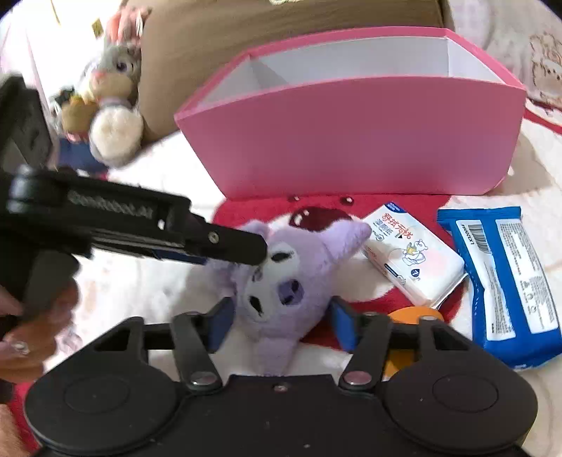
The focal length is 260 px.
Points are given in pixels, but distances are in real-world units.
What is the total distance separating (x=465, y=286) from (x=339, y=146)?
138 mm

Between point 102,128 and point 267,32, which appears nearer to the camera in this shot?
point 267,32

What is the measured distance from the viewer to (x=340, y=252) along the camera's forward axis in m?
0.133

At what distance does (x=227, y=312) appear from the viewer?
12.5 centimetres

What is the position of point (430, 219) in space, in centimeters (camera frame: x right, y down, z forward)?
(12.0, -2.0, 18.5)

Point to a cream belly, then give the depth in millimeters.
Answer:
(117, 133), 414 millimeters

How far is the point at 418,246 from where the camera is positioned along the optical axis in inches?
6.15

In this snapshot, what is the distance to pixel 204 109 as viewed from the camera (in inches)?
7.14

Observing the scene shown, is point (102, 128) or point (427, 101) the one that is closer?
point (427, 101)

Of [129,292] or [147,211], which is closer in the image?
[147,211]

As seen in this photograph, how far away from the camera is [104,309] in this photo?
0.745 feet

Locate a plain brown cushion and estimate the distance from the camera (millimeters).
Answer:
[218, 31], 333 millimeters

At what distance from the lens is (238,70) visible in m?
0.287

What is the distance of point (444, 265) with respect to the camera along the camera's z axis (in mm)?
143

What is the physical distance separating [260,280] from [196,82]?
0.417 metres

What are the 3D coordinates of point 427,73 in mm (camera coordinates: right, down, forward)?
(201, -231, 258)

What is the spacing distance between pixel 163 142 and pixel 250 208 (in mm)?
339

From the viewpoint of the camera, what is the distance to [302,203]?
0.774 ft
